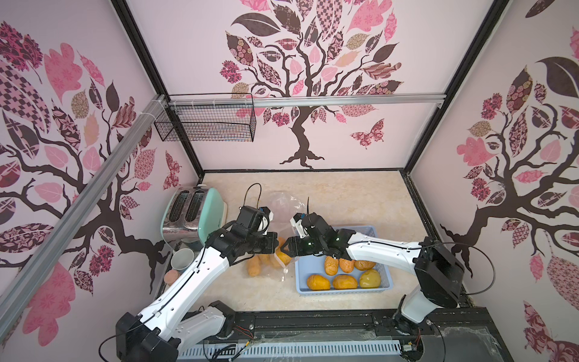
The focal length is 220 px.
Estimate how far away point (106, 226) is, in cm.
65.4
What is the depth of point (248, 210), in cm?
58.3
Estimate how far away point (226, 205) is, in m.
1.06
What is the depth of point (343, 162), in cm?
125.9
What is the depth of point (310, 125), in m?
1.07
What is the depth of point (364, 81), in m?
0.91
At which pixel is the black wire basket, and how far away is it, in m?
(230, 122), 0.802 m
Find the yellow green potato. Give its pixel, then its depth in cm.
(371, 277), 82.2 cm
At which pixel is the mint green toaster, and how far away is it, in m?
(190, 211), 0.850 m
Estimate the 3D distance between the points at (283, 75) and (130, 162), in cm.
64.7
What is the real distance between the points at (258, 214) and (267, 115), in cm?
59.7
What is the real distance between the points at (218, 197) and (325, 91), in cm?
66.6
